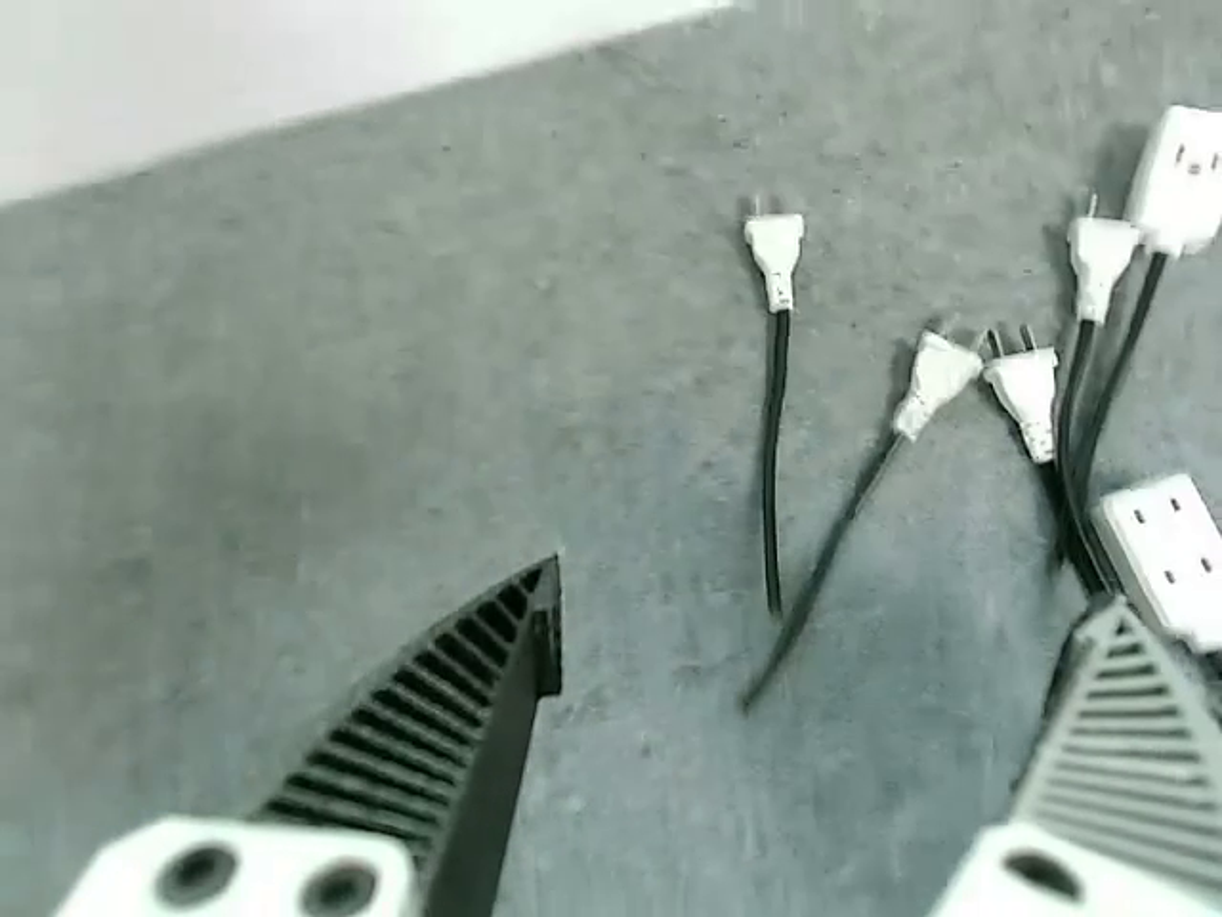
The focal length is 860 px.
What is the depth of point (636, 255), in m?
0.375
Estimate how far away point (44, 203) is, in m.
0.451
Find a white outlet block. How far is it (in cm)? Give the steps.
Pixel: (1156, 526)
Endpoints: (1137, 487), (1213, 648)
Span in pixels = √((1213 - 1137)² + (648 - 487)²) = 178 px
Real span ≈ 5.9 cm
Depth = focal length · real span / span in pixels = 860 · 5.9 / 178 = 28.5 cm
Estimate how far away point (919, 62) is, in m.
0.371
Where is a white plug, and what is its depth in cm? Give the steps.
Pixel: (774, 234)
Endpoints: (774, 214), (774, 312)
Span in pixels = 312 - 214 = 98 px
Real span ≈ 4.1 cm
Depth = focal length · real span / span in pixels = 860 · 4.1 / 98 = 36.0 cm
